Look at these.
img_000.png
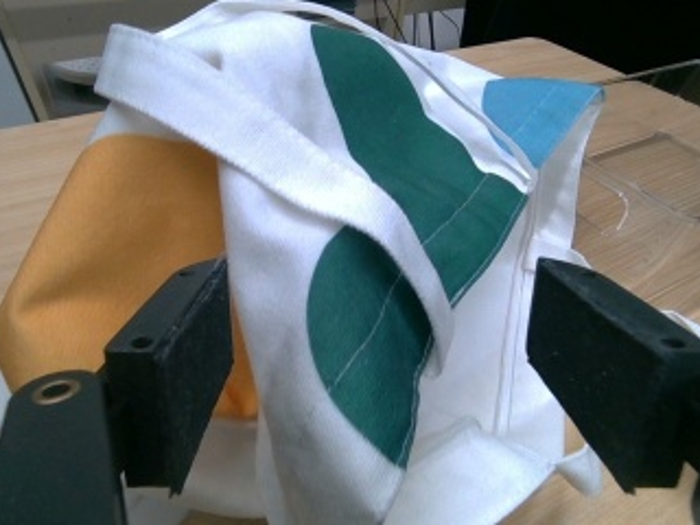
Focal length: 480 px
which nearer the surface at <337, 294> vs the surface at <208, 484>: the surface at <337, 294>
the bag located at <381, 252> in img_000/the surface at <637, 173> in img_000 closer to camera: the bag located at <381, 252> in img_000
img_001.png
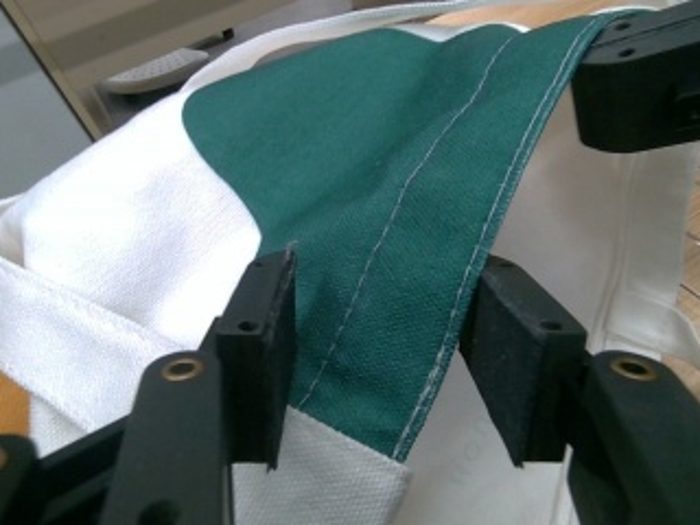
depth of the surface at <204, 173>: 14.9 cm
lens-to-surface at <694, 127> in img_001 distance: 10.3 cm
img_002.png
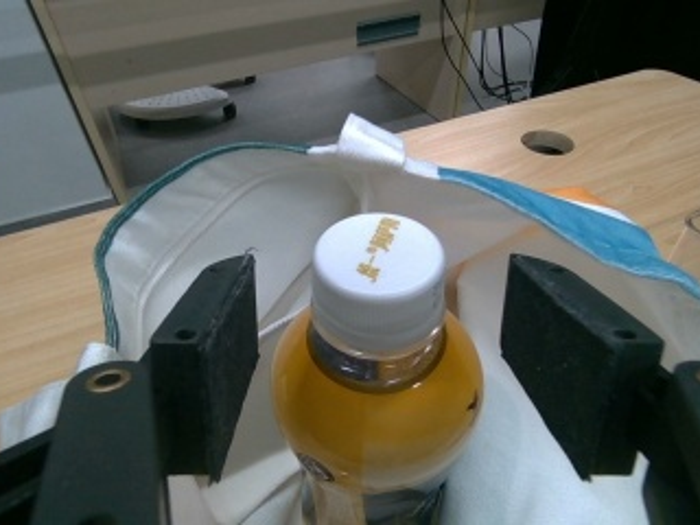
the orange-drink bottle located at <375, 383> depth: 11.1 cm
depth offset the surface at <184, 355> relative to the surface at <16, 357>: -21.8 cm
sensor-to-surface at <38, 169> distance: 120.9 cm
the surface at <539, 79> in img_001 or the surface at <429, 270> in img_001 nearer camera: the surface at <429, 270> in img_001
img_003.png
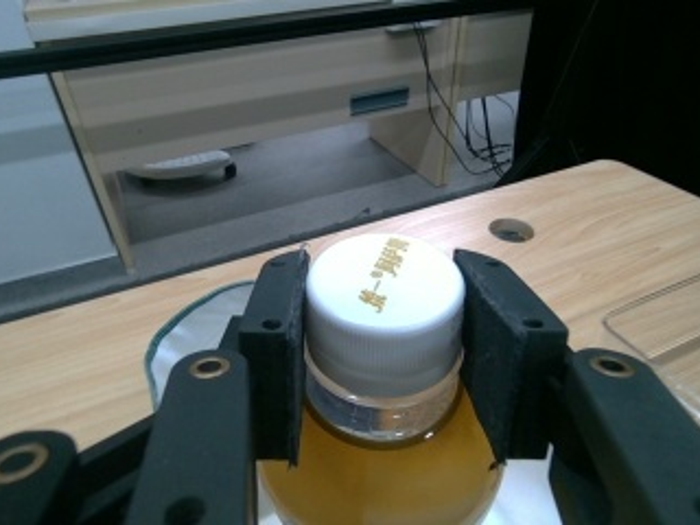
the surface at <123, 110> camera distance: 123.6 cm
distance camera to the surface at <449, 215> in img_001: 9.3 cm
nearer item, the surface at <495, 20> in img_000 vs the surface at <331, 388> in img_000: the surface at <331, 388> in img_000
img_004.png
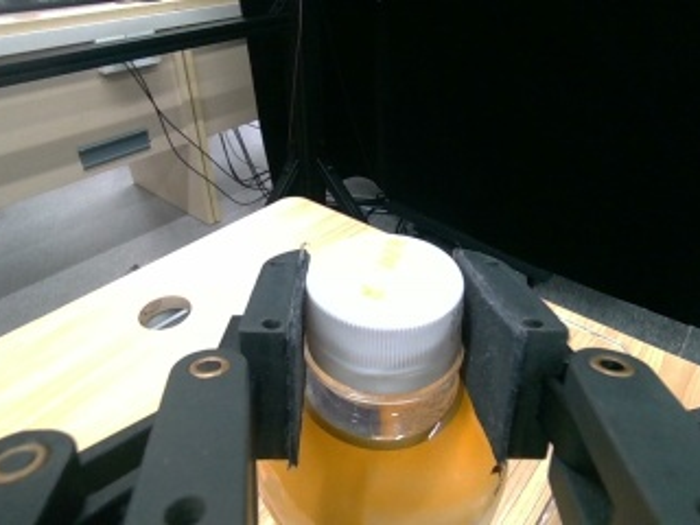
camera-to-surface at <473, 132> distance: 130.8 cm
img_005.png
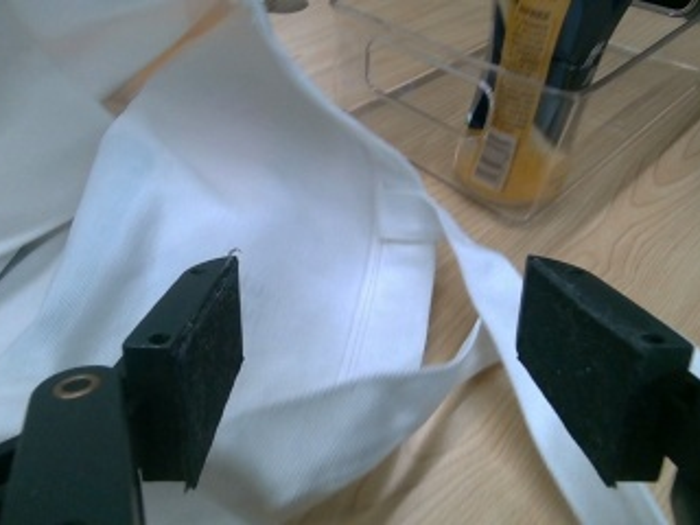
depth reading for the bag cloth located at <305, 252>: 20.8 cm
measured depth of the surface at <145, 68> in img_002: 121.1 cm
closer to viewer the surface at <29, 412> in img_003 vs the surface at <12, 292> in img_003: the surface at <29, 412> in img_003
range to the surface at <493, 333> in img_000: 29.0 cm
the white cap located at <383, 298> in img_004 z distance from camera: 8.2 cm
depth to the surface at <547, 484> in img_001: 21.6 cm
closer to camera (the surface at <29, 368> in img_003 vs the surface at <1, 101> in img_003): the surface at <29, 368> in img_003
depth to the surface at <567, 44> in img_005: 20.8 cm
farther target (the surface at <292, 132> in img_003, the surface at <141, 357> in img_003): the surface at <292, 132> in img_003
